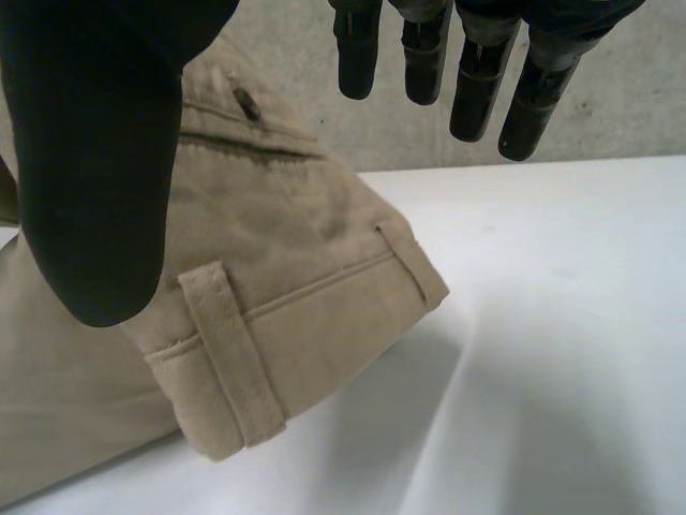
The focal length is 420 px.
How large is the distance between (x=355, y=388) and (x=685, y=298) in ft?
0.78

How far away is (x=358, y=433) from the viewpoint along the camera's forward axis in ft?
0.81

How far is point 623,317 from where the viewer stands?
28.7 cm

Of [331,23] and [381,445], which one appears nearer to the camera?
[381,445]

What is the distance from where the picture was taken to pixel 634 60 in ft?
1.77

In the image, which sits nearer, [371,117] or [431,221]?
[431,221]

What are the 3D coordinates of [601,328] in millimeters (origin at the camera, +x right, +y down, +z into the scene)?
(176, 50, 280)

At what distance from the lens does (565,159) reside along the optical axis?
625mm

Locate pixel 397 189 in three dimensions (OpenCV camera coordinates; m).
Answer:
(0.089, -0.100, 0.652)

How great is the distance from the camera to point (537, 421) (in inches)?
9.08

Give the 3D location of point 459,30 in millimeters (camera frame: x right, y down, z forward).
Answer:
(175, -325, 611)

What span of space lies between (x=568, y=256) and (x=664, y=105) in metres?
0.35

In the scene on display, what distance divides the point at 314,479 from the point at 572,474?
13.0 centimetres

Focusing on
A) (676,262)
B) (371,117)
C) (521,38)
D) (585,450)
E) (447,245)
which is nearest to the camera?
(585,450)

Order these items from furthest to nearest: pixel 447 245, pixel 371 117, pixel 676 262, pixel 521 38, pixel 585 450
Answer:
pixel 371 117 > pixel 521 38 > pixel 447 245 > pixel 676 262 > pixel 585 450

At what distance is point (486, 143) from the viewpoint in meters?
0.67

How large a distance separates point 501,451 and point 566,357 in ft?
0.27

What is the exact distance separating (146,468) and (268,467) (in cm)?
8.4

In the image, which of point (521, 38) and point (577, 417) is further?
point (521, 38)

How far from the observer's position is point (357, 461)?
23.3 centimetres

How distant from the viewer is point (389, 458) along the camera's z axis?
0.23 m

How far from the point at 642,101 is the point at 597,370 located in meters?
0.48

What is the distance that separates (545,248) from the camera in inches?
15.41
